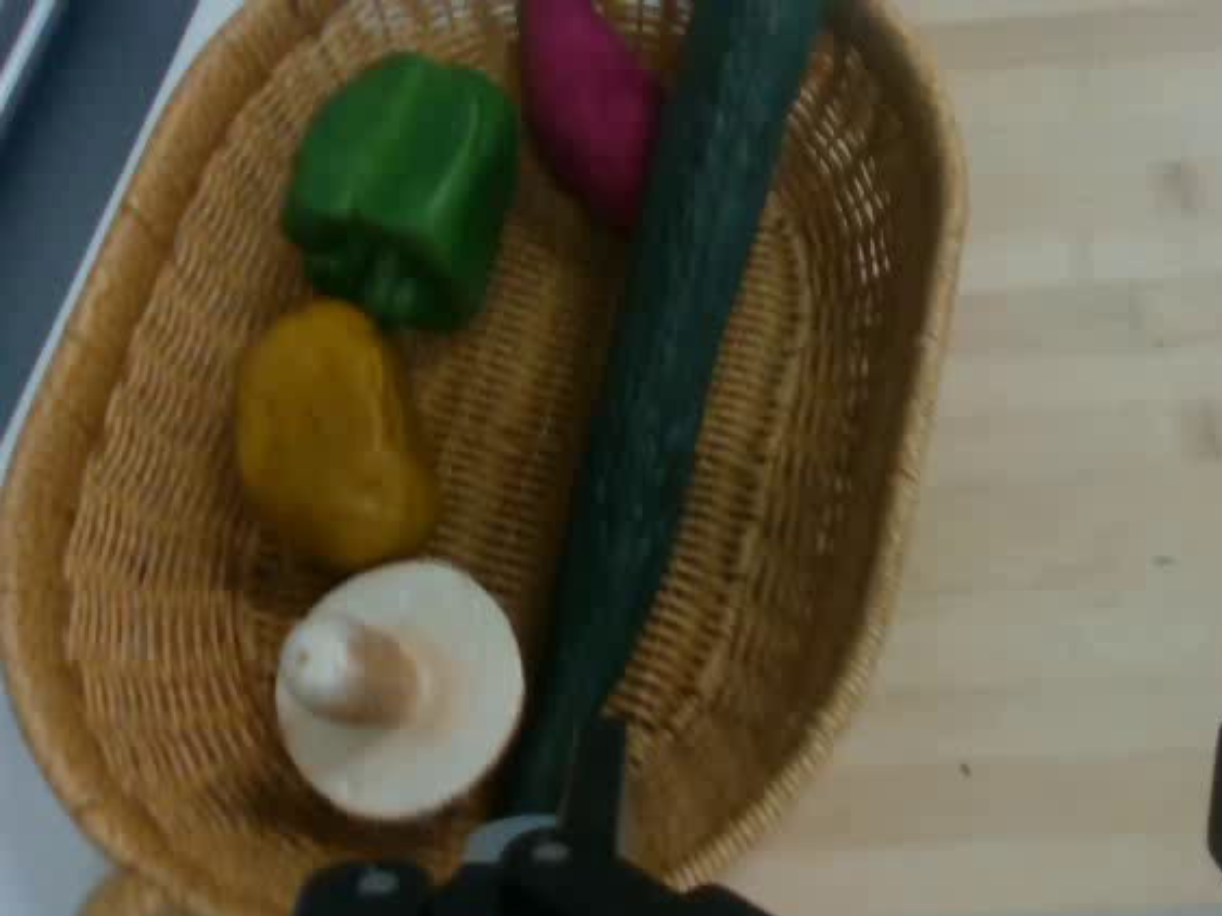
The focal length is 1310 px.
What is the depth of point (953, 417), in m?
0.460
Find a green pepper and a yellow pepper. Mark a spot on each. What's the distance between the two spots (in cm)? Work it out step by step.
Green pepper: at (402, 185), depth: about 42.5 cm
Yellow pepper: at (331, 456), depth: about 40.8 cm
Offset in the image plane: about 9.0 cm
Depth offset = 42.5 - 40.8 = 1.7 cm
Total distance = sqrt(offset in the image plane^2 + depth offset^2) = sqrt(9.0^2 + 1.7^2) = 9.2 cm
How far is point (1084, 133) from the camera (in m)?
0.498
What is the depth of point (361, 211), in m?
0.421
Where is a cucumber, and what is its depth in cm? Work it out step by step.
Pixel: (745, 55)
Edges: (603, 388), (701, 416)
Apparent size = sqrt((701 - 603)^2 + (416 - 388)^2) = 102 px
Actual size: about 3.2 cm
Distance = focal length * actual size / apparent size = 1310 * 3.2 / 102 = 41.1 cm
